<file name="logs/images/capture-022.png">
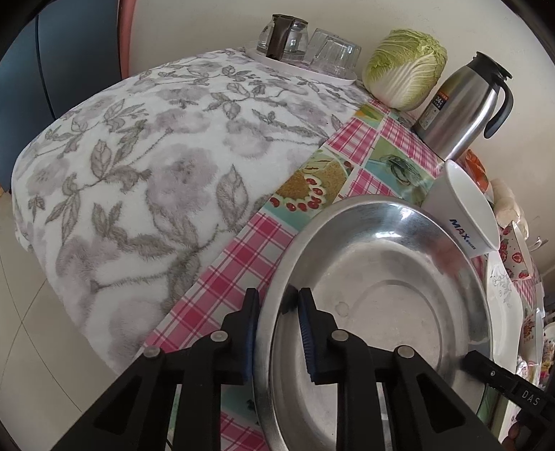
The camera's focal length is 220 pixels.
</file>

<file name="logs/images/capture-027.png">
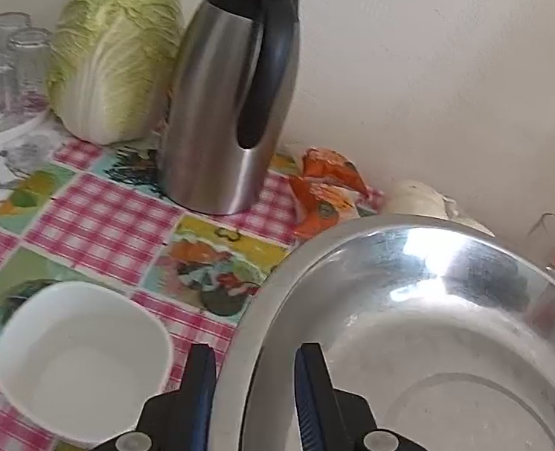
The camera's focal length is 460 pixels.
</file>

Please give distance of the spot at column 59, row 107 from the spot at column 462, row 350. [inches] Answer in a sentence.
The real-world distance between the spot at column 59, row 107 and the spot at column 462, row 350 is approximately 18.8 inches.

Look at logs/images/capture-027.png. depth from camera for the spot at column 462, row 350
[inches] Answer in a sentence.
Seen from the camera, the spot at column 462, row 350 lies at a depth of 7.2 inches.

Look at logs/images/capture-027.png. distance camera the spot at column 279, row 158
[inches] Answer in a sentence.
From where the picture was taken, the spot at column 279, row 158 is about 24.1 inches away.

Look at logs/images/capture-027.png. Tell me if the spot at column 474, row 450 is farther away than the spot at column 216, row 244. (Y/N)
N

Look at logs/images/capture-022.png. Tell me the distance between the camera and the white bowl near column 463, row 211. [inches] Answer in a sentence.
The white bowl near column 463, row 211 appears at a camera distance of 5.8 inches.

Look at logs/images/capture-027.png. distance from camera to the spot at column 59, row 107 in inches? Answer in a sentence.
The distance between the lens and the spot at column 59, row 107 is 18.5 inches.

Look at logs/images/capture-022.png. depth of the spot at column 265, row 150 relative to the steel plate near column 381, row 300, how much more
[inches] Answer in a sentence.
Behind the steel plate near column 381, row 300, at a greater camera distance, sits the spot at column 265, row 150, by 2.2 inches.

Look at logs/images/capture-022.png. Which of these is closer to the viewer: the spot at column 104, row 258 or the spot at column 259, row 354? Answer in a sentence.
Weighing the spot at column 104, row 258 against the spot at column 259, row 354 for camera distance, the nearer is the spot at column 259, row 354.

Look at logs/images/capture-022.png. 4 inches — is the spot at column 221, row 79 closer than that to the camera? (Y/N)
N

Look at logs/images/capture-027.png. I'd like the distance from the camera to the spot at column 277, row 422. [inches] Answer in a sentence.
The image puts the spot at column 277, row 422 at a depth of 5.1 inches.

